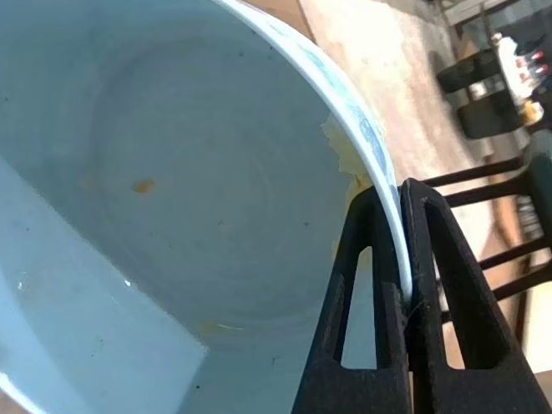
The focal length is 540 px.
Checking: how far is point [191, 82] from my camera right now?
Depth: 14.8 centimeters.
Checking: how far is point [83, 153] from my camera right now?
Depth: 16.0 centimeters.
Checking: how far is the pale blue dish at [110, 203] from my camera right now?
Depth: 16.7 centimeters.
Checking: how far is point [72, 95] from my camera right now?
Depth: 14.9 centimeters.
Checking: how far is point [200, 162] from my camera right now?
Depth: 16.1 centimeters.
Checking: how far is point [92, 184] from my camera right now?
Depth: 16.4 centimeters.
